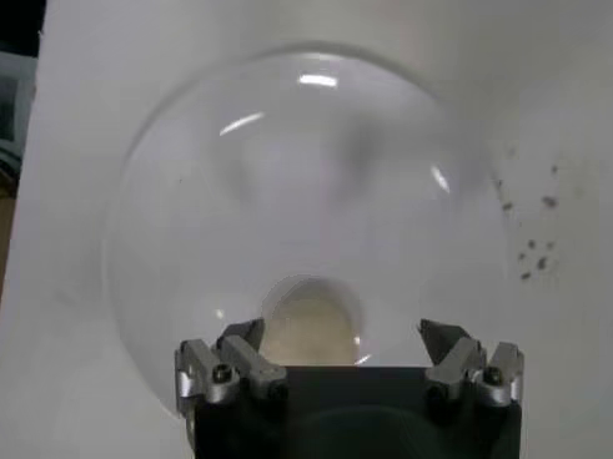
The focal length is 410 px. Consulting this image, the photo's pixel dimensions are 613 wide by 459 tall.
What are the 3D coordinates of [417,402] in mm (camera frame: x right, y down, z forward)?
(39, 61, 142)

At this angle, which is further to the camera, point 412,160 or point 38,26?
point 38,26

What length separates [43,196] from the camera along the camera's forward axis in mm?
327

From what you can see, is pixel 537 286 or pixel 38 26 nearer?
pixel 537 286

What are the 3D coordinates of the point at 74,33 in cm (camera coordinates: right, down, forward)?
(-18.5, -15.7, 33.3)

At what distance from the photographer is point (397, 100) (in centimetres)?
33.1

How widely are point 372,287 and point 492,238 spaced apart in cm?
11.2

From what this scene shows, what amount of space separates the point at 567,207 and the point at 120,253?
384 millimetres

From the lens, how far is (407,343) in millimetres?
345

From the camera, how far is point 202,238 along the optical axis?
0.332 meters

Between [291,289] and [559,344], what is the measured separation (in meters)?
0.248

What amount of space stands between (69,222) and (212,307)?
0.428 ft

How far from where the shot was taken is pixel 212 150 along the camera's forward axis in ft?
1.086

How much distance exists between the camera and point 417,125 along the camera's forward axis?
0.335 meters

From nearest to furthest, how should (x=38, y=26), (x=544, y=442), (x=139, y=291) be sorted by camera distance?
(x=139, y=291) → (x=544, y=442) → (x=38, y=26)

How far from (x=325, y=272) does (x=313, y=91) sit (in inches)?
5.83

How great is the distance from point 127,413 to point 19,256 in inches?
5.87

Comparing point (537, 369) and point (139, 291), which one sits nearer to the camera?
point (139, 291)

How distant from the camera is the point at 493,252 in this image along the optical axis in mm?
344

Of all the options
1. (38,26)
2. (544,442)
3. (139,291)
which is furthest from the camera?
(38,26)

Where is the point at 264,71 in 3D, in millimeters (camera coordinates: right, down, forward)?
(-33, -125, 324)

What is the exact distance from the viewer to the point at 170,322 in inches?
12.85

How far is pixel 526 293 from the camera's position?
0.356 metres
